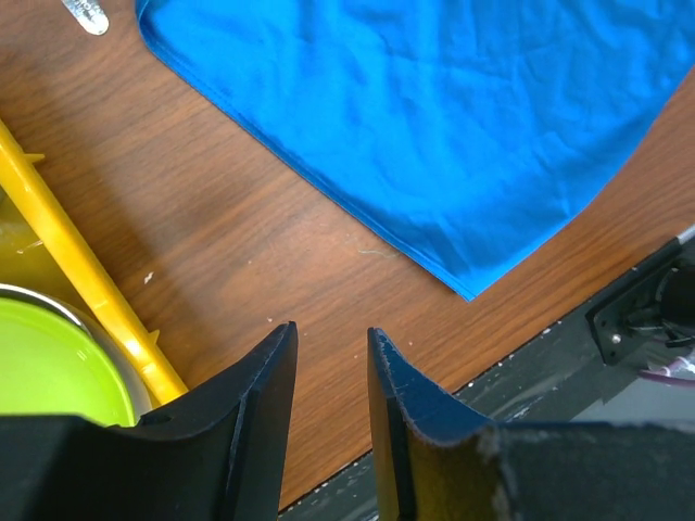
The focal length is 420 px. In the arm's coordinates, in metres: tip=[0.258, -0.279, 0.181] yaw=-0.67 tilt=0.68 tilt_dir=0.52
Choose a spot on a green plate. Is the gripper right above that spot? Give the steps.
Green plate: at (54, 369)
Spot straight below the gripper: (272, 249)
Error right in the image ≈ -0.121 m
Error up in the image ≈ -0.044 m
Image right, in the arm's axes = (cos(yaw), sin(yaw)) = (cos(-0.67), sin(-0.67)) = (0.784, -0.621)
Image up, in the arm's axes = (-sin(yaw), cos(yaw)) = (0.621, 0.784)
Move = error right · image right + error up · image up = -0.121 · (0.784, -0.621) + (-0.044) · (0.621, 0.784) = (-0.122, 0.041) m
New position = tip + move = (0.258, -0.279) + (-0.122, 0.041) = (0.136, -0.238) m
Distance to move = √((-0.122)² + 0.041²) = 0.129 m
Lined up (within 0.02 m)? 0.129 ≥ 0.02, so no
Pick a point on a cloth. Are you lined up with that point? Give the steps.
Cloth: at (464, 124)
Spot straight below the gripper: (272, 249)
Error right in the image ≈ 0.149 m
Error up in the image ≈ 0.092 m
Image right, in the arm's axes = (cos(yaw), sin(yaw)) = (cos(-0.67), sin(-0.67)) = (0.784, -0.621)
Image up, in the arm's axes = (-sin(yaw), cos(yaw)) = (0.621, 0.784)
Move = error right · image right + error up · image up = 0.149 · (0.784, -0.621) + 0.092 · (0.621, 0.784) = (0.174, -0.020) m
New position = tip + move = (0.258, -0.279) + (0.174, -0.020) = (0.432, -0.299) m
Distance to move = √(0.174² + (-0.020)²) = 0.175 m
Lined up (within 0.02 m)? 0.175 ≥ 0.02, so no
